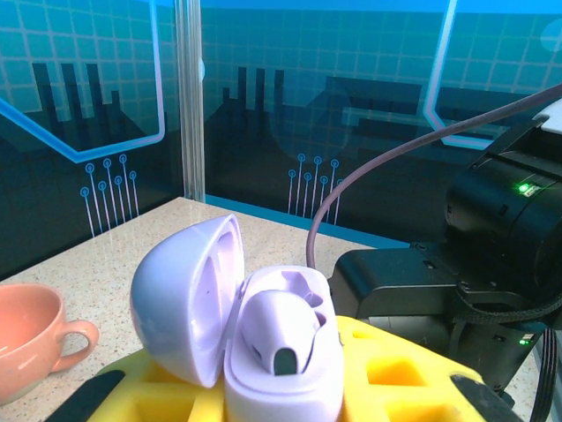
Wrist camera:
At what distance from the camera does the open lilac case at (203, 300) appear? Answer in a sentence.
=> The camera is separated from the open lilac case at (203, 300) by 6.0cm.
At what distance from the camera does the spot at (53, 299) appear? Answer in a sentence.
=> The camera is separated from the spot at (53, 299) by 36.6cm.
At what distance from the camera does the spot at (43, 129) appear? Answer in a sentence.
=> The camera is separated from the spot at (43, 129) by 51.9cm.
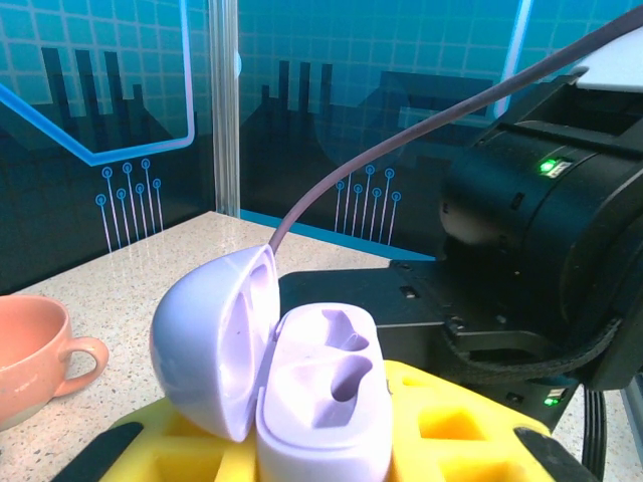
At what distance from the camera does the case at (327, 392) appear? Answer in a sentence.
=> The camera is separated from the case at (327, 392) by 6.3cm.
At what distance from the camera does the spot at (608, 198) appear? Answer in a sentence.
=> The camera is separated from the spot at (608, 198) by 10.0cm.
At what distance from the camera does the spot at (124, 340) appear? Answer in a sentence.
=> The camera is separated from the spot at (124, 340) by 43.6cm.
